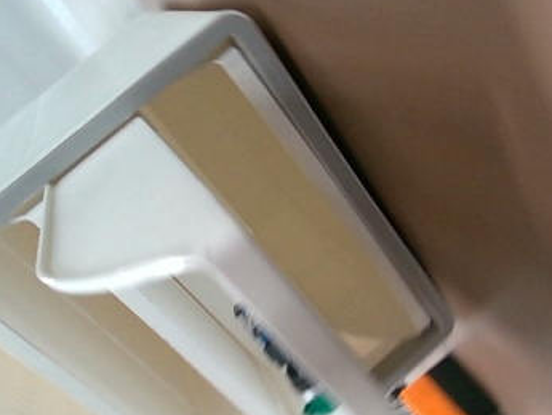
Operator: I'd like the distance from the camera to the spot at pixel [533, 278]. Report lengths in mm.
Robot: 252
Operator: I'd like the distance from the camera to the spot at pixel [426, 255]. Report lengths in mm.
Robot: 395
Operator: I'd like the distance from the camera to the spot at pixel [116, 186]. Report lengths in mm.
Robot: 302
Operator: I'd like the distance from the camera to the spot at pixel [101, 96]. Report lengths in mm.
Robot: 372
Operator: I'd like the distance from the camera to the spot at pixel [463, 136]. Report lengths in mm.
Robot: 220
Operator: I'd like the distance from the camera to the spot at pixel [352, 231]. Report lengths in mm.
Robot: 413
